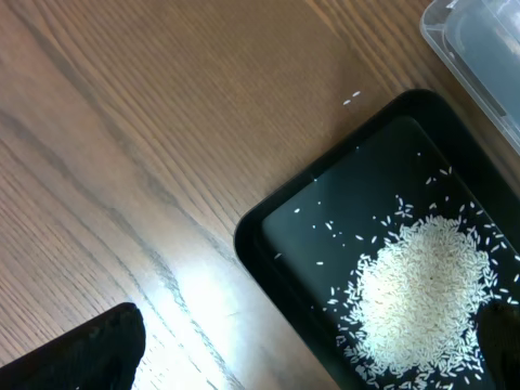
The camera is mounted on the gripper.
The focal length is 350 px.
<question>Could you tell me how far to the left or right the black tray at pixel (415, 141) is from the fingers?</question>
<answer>Right: 0.088m.</answer>
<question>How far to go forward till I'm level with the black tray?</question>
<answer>0.209m.</answer>
